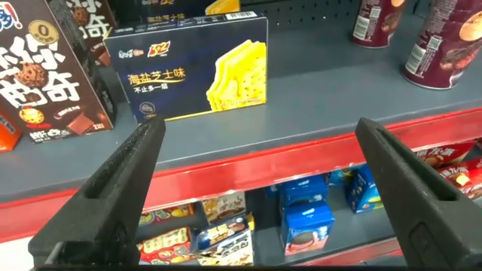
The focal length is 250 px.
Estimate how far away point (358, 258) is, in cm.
61.6
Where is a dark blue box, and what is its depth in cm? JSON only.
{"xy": [195, 71], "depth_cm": 26.3}
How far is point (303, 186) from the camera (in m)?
0.544
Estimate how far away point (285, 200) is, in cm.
53.4
